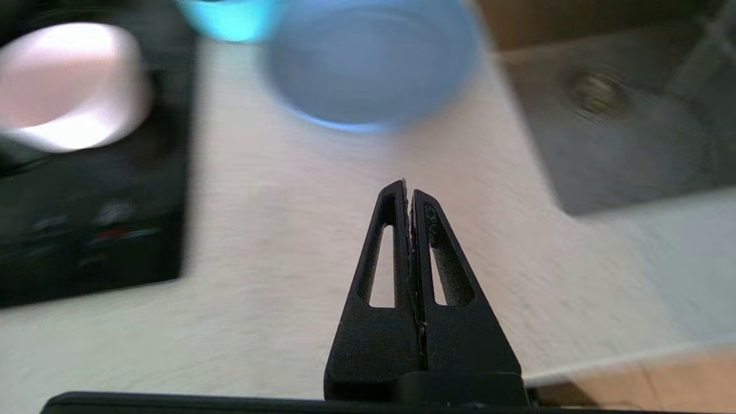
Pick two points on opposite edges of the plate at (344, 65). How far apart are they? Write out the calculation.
Actual size ≈ 20.1 cm
Opposite edges: (265, 65), (476, 65)
Size in the image = 476 − 265 = 211 px
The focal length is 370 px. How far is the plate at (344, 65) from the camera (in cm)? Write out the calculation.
Depth = focal length × actual size / size in the image = 370 × 20.1 / 211 = 35.2 cm
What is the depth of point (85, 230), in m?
0.308
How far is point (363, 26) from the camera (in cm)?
40.8
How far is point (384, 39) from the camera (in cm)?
39.7
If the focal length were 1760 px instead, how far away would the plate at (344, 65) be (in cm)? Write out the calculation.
Depth = focal length × actual size / size in the image = 1760 × 20.1 / 211 = 167.7 cm
